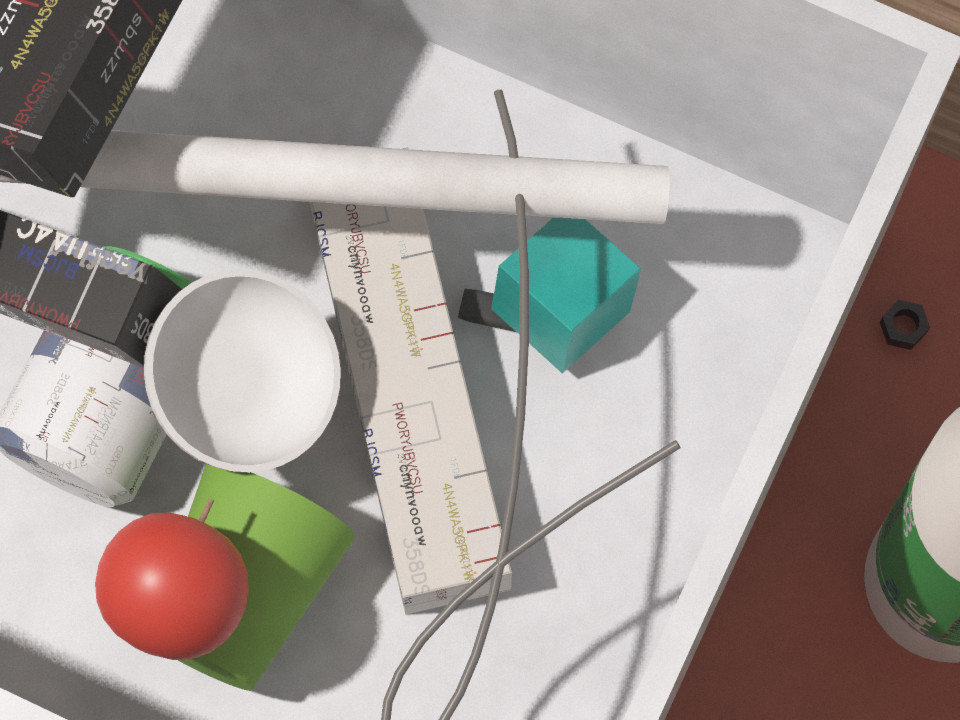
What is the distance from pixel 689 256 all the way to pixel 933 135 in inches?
30.74

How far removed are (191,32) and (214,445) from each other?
22.9 centimetres

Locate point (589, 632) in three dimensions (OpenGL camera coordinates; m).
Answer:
(0.049, -0.122, -1.297)

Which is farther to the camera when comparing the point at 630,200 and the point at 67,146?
the point at 630,200

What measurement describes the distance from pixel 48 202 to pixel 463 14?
0.698 ft

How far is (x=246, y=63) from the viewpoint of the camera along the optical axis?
1.372 meters

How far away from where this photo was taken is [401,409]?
128.5 centimetres

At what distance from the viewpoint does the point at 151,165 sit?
122.4 cm

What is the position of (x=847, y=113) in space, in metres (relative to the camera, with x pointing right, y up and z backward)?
(0.156, 0.104, -1.231)

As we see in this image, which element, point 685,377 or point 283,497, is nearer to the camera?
point 283,497

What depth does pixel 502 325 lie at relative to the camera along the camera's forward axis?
52.34 inches

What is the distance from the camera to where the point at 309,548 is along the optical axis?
49.06 inches

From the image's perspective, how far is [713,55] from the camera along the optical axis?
1.238 meters

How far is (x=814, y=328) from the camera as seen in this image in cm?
111.0

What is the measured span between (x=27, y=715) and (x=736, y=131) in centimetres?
43.6

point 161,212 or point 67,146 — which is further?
point 161,212

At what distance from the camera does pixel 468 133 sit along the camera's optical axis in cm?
136.3
